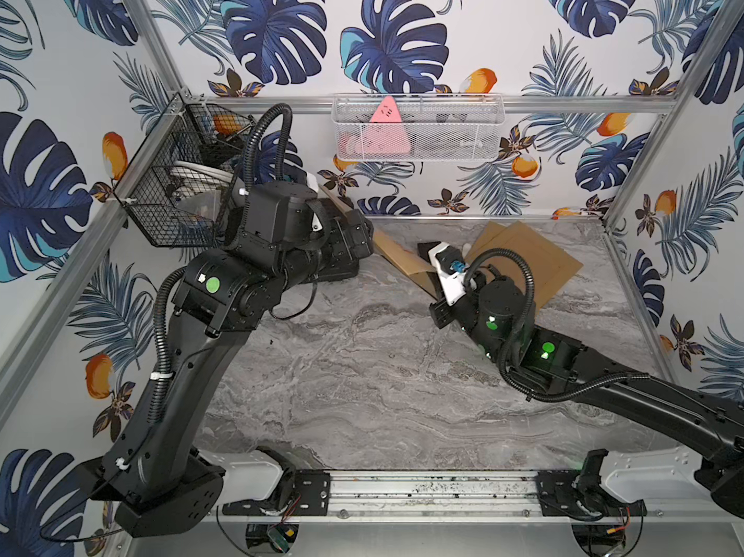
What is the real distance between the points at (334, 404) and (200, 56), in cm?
83.8
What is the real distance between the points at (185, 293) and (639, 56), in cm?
102.9
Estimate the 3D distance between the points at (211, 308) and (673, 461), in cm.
62.0
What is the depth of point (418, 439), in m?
0.832
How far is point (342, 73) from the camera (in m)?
0.907
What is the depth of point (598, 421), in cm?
85.7
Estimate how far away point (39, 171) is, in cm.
58.5
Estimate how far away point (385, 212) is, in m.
1.275
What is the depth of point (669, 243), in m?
1.000
